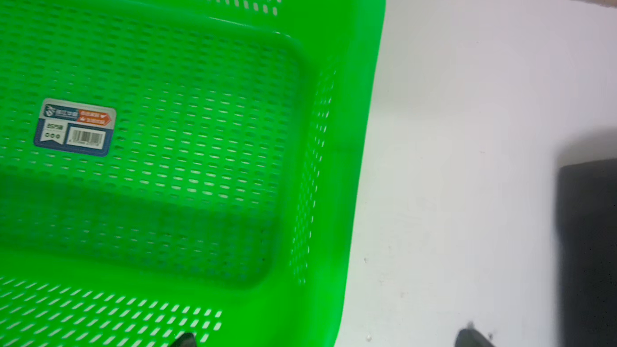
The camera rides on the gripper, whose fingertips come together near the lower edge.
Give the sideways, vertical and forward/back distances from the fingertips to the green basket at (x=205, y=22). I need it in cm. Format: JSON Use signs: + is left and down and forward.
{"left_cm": 9.8, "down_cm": -8.2, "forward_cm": 19.5}
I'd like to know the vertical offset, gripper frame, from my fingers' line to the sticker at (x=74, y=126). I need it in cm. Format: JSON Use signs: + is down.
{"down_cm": -1.8}
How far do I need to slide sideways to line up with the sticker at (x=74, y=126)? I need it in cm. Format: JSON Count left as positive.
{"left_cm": 19.1}
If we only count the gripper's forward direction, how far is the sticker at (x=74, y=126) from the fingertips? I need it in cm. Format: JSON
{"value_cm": 15.1}
